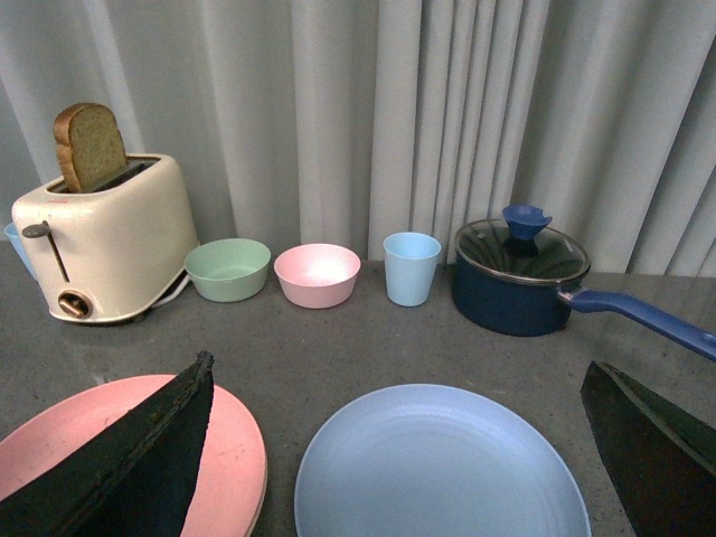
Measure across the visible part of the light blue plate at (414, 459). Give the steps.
Real size ≈ 21.5 cm
Edges: (302, 460), (562, 460)
Apparent size = 562 - 302 = 260 px
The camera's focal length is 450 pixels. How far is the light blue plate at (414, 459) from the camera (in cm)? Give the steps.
Distance = focal length × real size / apparent size = 450 × 21.5 / 260 = 37.2 cm
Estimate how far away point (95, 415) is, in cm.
40.6
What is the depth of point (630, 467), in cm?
8.5
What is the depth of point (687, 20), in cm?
51.9
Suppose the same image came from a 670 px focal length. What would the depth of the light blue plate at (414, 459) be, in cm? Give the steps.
Distance = focal length × real size / apparent size = 670 × 21.5 / 260 = 55.4 cm
